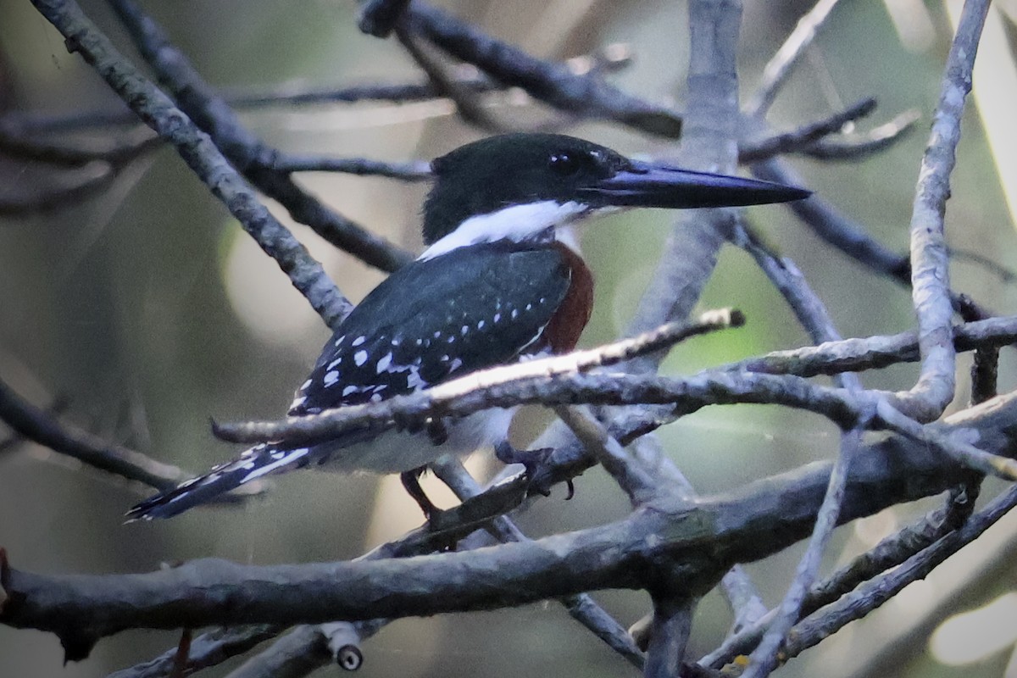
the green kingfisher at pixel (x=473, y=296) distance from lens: 33 cm
